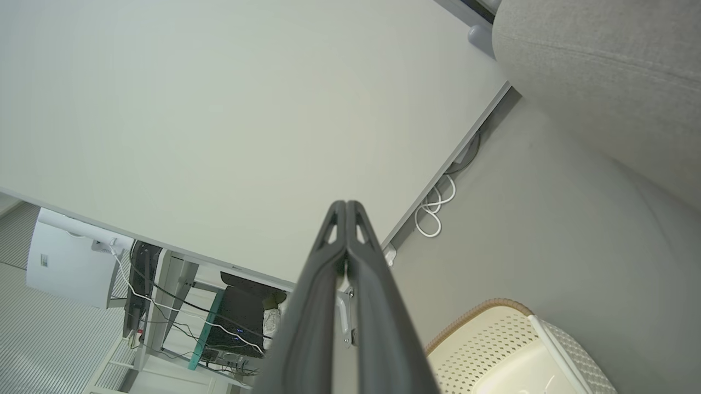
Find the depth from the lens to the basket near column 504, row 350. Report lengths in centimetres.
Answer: 47.0 cm
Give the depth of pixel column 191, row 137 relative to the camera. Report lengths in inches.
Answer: 27.3 in
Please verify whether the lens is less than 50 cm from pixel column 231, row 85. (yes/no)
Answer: no
